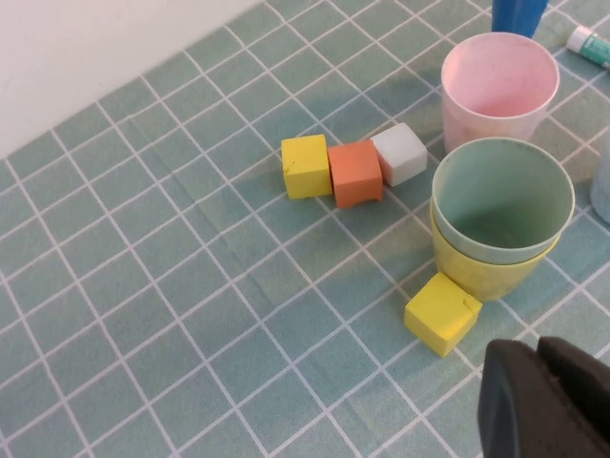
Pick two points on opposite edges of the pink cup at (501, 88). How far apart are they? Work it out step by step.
Real size: about 7.8 cm
Endpoints: (442, 94), (559, 83)
Size in pixels = sqrt((559 - 442)^2 + (94 - 83)^2) = 118 px
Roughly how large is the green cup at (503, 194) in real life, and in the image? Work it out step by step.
Real size: about 7.6 cm
Endpoints: (503, 138), (503, 263)
Size in pixels = 263 - 138 = 125 px
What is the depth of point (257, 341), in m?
0.43
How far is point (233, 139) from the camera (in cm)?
53.2
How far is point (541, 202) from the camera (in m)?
0.37
